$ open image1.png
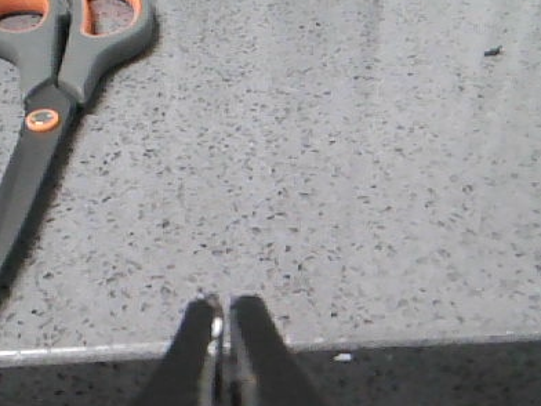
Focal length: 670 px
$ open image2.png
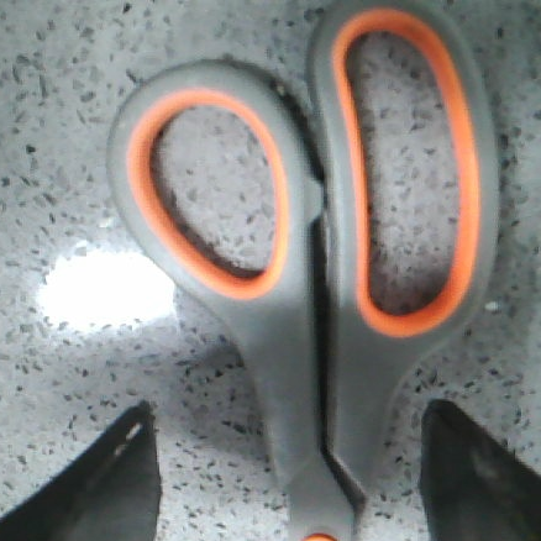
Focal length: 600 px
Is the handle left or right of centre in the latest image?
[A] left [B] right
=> [B]
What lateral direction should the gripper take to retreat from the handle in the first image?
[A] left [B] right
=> [B]
